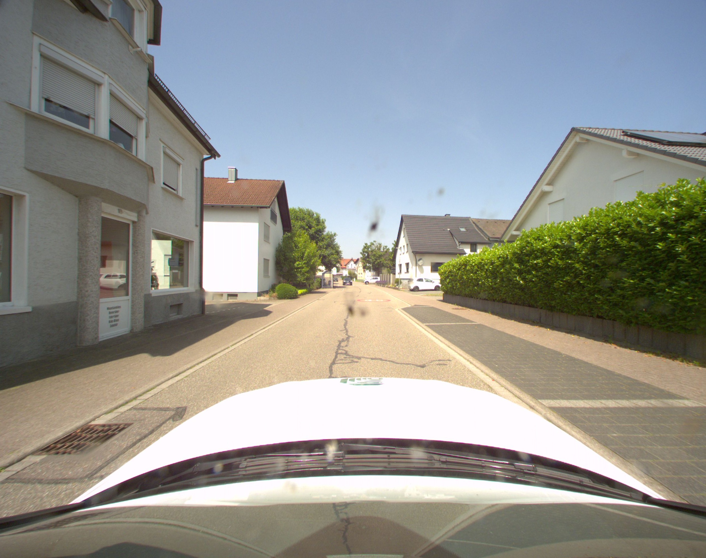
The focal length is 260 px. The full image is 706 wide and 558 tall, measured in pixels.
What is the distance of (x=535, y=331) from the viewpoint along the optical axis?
284 inches

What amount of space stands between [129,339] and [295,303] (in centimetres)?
968

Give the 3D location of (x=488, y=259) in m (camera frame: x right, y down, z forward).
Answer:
(5.33, -0.72, 10.81)

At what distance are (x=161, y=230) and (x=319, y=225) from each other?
99.1ft

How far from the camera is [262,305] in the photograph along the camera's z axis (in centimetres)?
1464

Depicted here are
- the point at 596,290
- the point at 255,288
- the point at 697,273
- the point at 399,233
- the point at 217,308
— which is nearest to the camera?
the point at 697,273

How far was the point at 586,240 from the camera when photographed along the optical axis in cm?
619

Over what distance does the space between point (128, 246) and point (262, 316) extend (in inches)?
195

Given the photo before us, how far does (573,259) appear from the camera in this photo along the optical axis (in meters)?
6.59

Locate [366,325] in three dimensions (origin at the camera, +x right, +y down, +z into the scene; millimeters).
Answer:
(268, 1579, 8713)

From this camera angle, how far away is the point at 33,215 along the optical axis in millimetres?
4554

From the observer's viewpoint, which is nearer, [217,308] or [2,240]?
[2,240]

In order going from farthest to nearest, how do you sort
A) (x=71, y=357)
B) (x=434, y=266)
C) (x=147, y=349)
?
(x=434, y=266) → (x=147, y=349) → (x=71, y=357)

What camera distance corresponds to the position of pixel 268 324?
29.0ft

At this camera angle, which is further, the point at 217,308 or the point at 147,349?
the point at 217,308

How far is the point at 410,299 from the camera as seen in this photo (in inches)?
730

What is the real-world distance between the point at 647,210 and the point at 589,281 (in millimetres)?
1870

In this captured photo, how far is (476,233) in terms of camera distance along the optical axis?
33640 mm

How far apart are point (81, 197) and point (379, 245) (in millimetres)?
61401

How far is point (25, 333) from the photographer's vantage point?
4410mm

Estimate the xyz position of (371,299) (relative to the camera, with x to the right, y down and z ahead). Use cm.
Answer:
(99, 158, 1906)

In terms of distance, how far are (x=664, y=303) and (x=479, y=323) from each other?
434 centimetres

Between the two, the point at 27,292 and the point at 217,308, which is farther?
the point at 217,308
